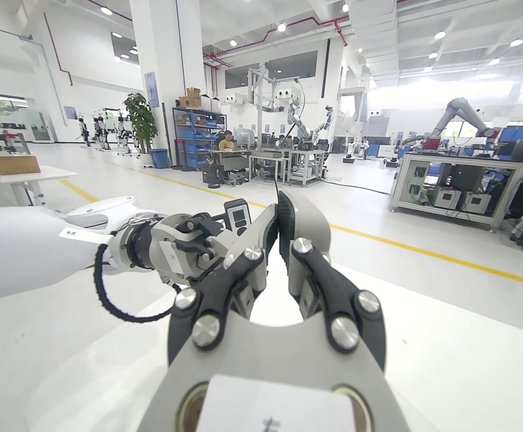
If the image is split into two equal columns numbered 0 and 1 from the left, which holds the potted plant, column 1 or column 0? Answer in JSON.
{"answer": "column 0"}
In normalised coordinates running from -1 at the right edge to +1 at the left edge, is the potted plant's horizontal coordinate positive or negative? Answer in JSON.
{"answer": "positive"}
